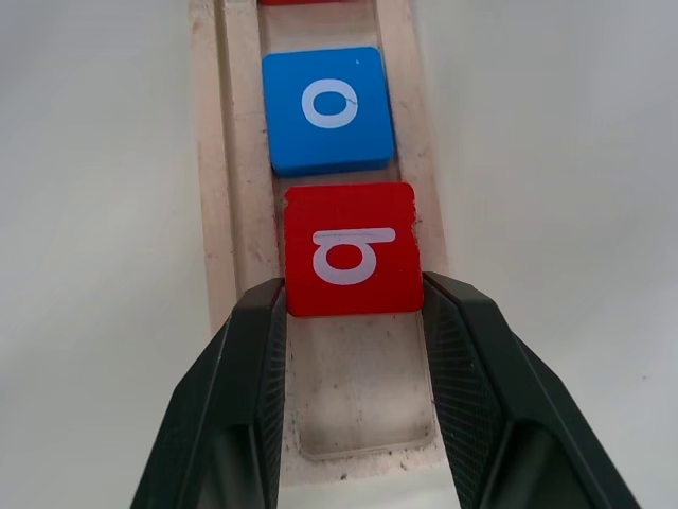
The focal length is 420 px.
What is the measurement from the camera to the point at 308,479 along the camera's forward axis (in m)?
0.10

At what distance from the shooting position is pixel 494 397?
0.06m

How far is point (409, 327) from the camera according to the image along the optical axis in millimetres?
107

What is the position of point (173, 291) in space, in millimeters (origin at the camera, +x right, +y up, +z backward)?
(-43, -10, -113)

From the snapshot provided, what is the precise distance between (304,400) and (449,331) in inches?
1.77

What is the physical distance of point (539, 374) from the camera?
0.06 m

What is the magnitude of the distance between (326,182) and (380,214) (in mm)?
20

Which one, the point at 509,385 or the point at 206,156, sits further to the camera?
the point at 206,156

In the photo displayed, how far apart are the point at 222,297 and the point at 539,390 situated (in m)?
0.07

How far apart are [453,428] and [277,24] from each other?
11.2cm

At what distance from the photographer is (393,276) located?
0.10 metres

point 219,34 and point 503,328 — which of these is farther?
point 219,34

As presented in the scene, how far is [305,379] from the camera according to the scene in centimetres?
10.5

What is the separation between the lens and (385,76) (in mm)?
113

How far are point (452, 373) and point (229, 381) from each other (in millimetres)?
39

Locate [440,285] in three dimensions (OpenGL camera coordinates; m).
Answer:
(0.022, -0.007, -0.088)

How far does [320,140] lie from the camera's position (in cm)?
10.6

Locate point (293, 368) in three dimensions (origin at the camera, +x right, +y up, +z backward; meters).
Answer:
(-0.010, -0.029, -0.106)

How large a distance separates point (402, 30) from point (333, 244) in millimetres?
66

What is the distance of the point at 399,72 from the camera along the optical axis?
0.374ft
